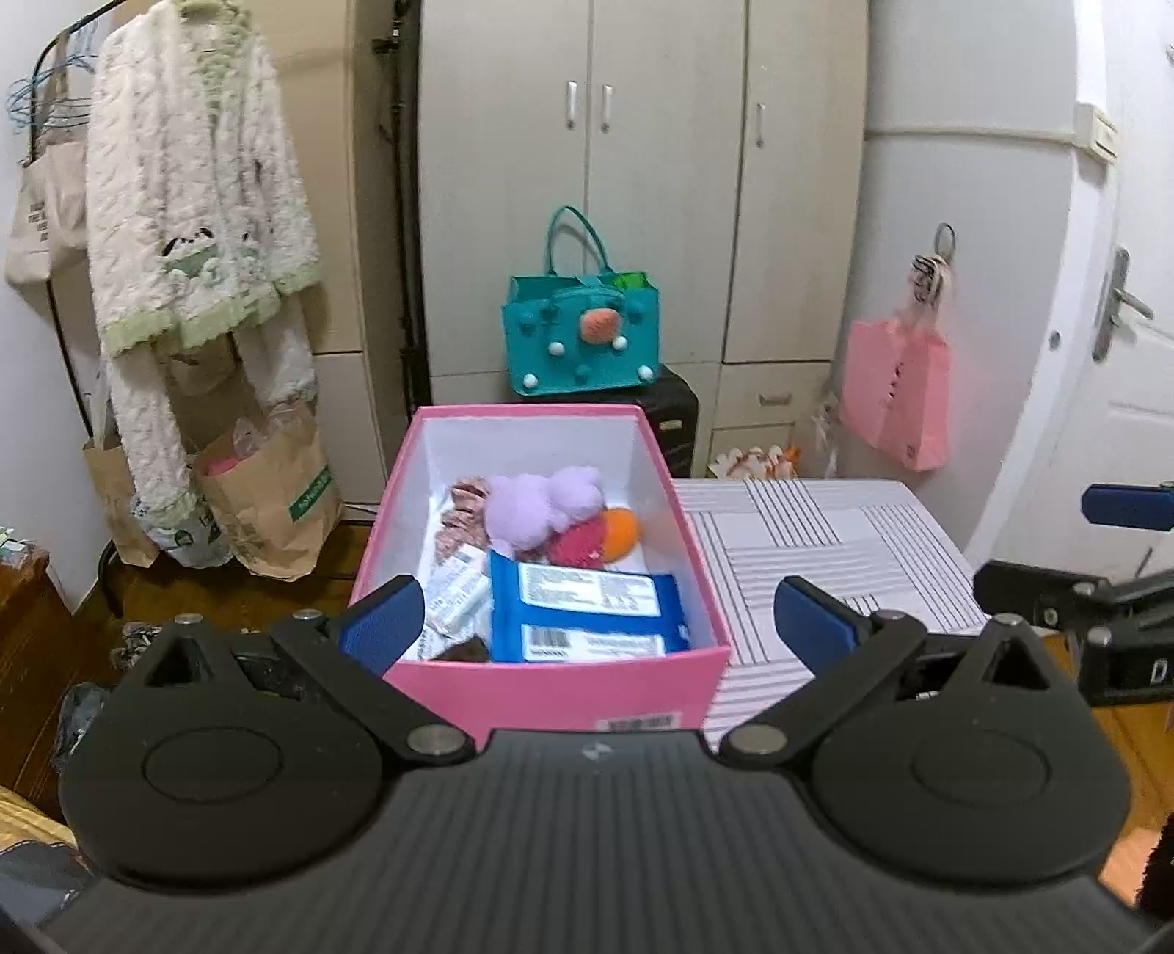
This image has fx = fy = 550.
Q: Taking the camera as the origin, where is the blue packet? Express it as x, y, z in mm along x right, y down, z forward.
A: [-23, 95, 312]
